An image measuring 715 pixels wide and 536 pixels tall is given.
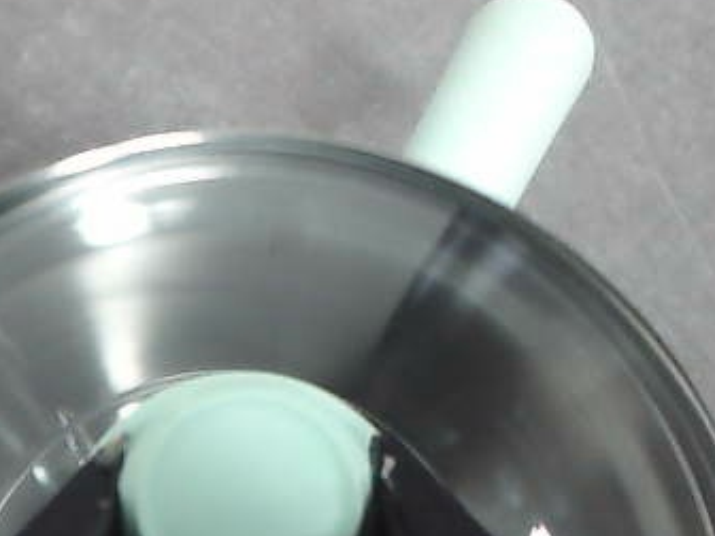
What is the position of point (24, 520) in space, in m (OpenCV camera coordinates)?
(-0.060, 0.046, 0.170)

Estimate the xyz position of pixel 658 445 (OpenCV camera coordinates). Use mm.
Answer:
(48, 29, 165)

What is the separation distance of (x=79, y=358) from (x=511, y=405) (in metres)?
0.077

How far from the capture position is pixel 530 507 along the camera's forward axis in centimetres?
17.0

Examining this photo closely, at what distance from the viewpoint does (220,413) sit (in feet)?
0.364

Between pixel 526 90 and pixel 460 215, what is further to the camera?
pixel 526 90

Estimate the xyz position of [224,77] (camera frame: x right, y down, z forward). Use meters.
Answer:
(-0.051, -0.073, 0.366)

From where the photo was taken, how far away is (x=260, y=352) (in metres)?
0.180

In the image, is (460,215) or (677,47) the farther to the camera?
(677,47)

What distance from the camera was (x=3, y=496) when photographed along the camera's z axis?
0.168 meters

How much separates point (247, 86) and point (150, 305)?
205 millimetres

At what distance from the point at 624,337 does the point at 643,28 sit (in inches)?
10.47

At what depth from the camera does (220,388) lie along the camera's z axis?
0.374 feet

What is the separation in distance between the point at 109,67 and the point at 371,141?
0.342 ft

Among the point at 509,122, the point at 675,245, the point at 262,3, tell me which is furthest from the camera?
the point at 262,3

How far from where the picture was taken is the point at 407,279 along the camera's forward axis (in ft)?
0.589

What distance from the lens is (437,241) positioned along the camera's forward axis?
0.179m

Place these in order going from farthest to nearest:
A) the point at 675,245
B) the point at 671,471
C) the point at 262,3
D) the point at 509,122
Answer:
the point at 262,3
the point at 675,245
the point at 509,122
the point at 671,471

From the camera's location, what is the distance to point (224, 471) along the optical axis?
0.108 metres

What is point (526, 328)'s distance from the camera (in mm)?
174

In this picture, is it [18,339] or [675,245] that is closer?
[18,339]
